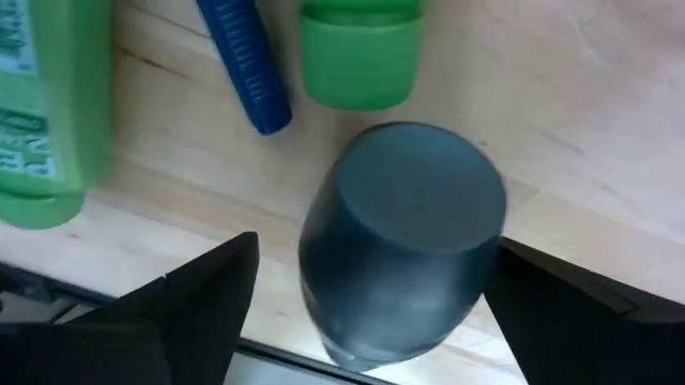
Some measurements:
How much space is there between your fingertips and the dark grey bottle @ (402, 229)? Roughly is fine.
33 millimeters
